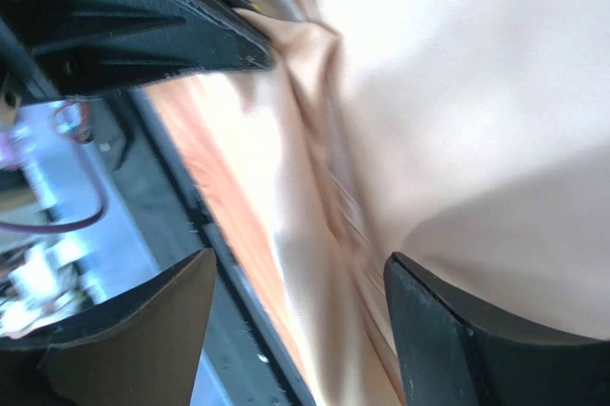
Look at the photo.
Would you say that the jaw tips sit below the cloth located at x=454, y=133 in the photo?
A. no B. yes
B

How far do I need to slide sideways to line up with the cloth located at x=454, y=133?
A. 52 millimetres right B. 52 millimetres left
A

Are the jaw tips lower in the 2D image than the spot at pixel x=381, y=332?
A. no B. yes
A

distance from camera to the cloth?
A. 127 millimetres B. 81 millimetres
A

